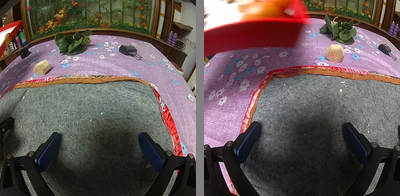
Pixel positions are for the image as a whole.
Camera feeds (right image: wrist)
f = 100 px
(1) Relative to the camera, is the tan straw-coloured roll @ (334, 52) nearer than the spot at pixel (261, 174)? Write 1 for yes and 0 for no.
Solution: 0
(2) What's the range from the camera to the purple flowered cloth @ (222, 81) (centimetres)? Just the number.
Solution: 17.1
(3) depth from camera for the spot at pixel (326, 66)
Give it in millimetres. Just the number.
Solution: 163
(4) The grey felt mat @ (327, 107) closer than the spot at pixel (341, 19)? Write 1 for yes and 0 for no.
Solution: 1
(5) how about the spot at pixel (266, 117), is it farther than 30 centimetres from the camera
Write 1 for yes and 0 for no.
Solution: 0
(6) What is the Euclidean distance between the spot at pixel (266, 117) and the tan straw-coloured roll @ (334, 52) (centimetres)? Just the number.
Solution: 16.9
